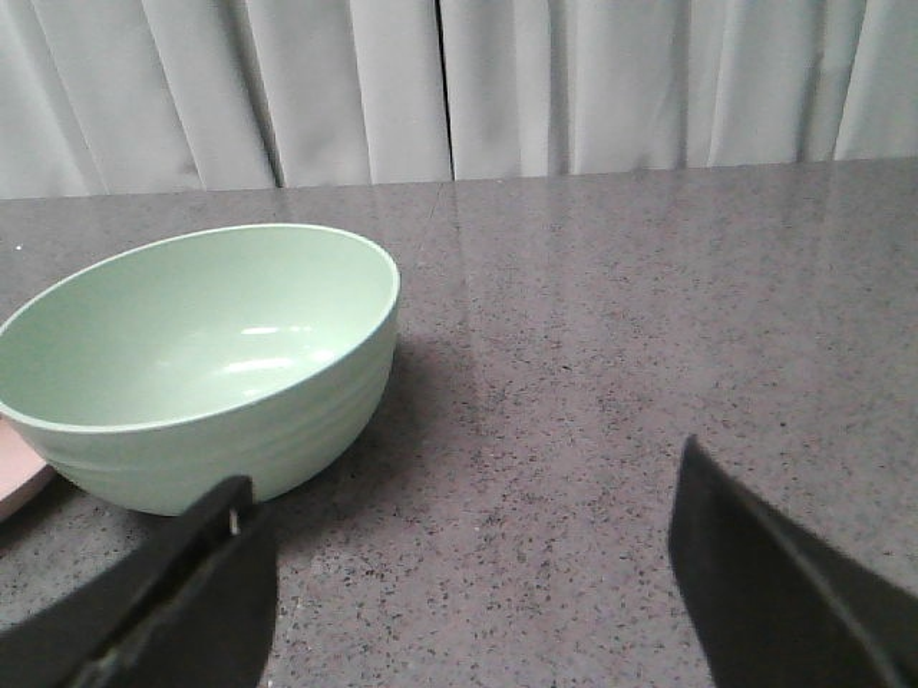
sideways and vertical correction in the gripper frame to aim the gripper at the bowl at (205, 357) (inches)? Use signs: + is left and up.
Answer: [6.3, -4.0]
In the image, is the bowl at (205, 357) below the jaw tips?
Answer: no
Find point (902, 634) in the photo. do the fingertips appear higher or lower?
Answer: higher
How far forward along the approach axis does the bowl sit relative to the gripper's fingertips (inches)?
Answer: 12.2
